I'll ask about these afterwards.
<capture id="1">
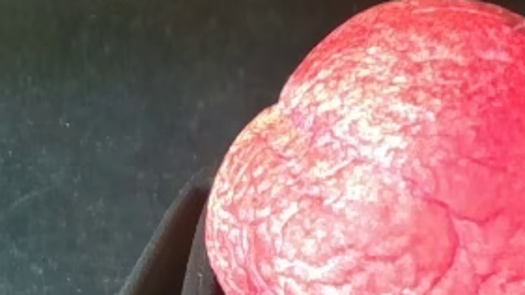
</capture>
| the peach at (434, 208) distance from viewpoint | 7.0 cm |
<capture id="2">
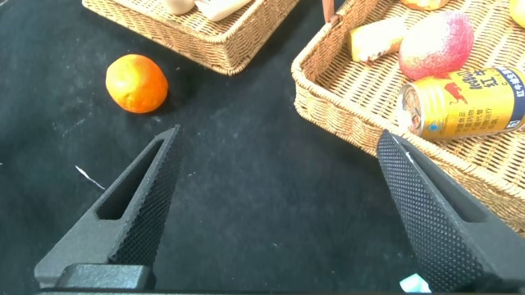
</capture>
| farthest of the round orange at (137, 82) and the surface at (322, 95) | the round orange at (137, 82) |
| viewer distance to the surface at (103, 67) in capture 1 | 13.0 cm |
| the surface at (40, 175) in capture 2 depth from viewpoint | 36.2 cm |
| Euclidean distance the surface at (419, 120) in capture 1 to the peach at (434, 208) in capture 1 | 1.1 cm |
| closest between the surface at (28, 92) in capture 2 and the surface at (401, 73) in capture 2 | the surface at (401, 73) in capture 2 |
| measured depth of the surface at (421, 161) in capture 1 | 7.2 cm |
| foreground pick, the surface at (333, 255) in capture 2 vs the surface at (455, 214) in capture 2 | the surface at (455, 214) in capture 2 |
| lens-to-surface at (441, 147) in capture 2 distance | 28.2 cm |
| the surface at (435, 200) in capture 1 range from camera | 7.0 cm |
